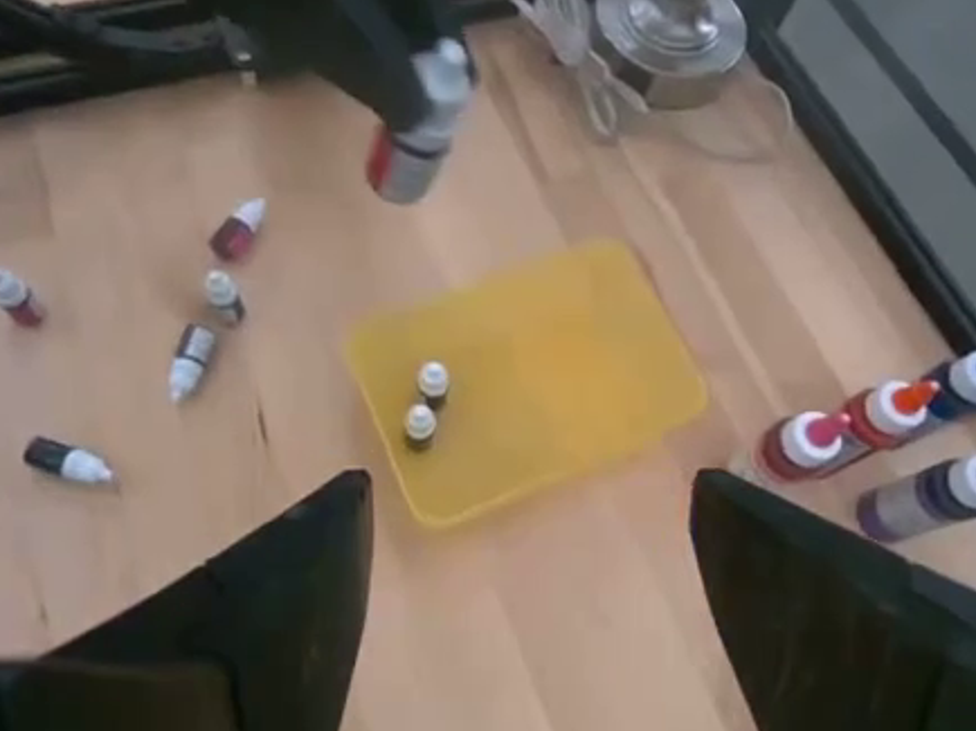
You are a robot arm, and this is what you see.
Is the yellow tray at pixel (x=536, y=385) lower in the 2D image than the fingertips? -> No.
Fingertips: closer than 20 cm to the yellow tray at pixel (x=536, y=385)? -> No.
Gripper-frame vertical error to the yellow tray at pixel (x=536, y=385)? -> Down 11.5 cm.
